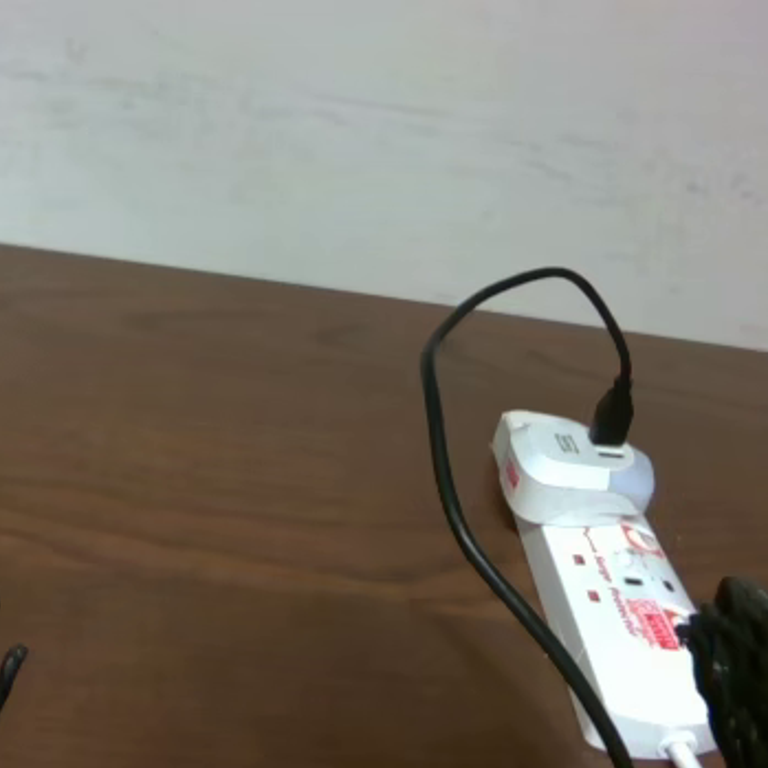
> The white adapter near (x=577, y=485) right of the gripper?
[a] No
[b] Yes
[b] Yes
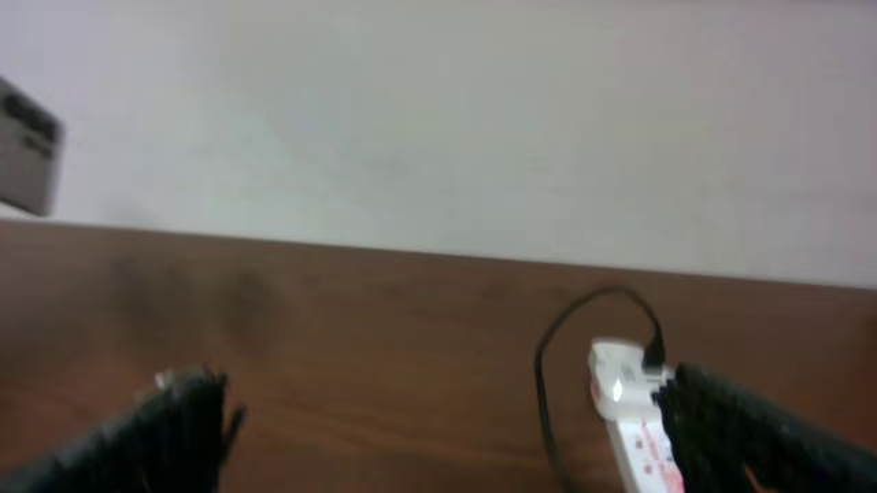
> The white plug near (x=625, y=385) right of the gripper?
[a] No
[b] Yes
[b] Yes
